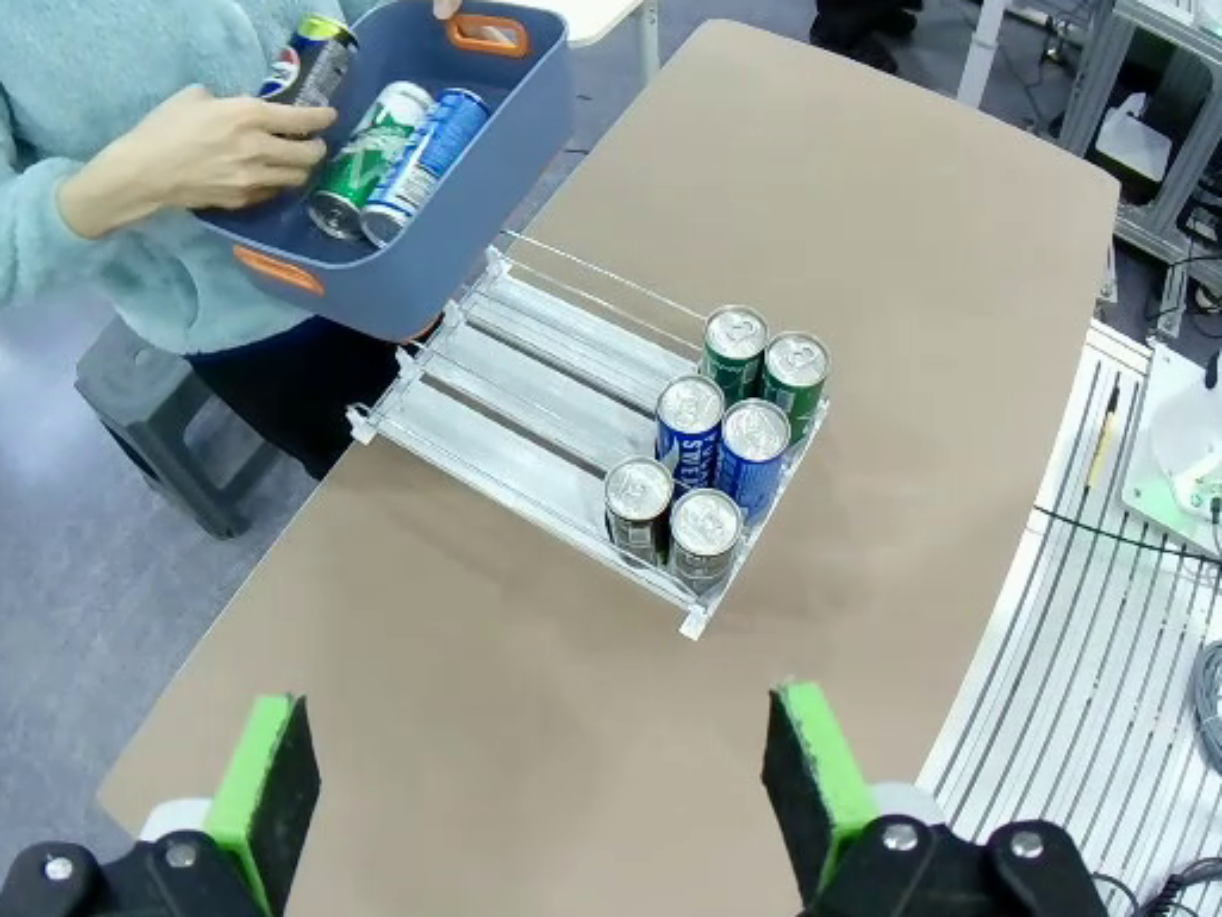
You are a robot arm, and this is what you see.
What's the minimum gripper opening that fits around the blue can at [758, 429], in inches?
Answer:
1.8 in
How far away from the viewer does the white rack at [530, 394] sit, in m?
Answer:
0.814 m
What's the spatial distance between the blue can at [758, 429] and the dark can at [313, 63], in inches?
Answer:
17.8 in
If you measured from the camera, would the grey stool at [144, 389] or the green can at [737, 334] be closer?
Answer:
the green can
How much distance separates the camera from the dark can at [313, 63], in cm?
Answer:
62.8 cm
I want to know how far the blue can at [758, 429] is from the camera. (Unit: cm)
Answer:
61.7 cm
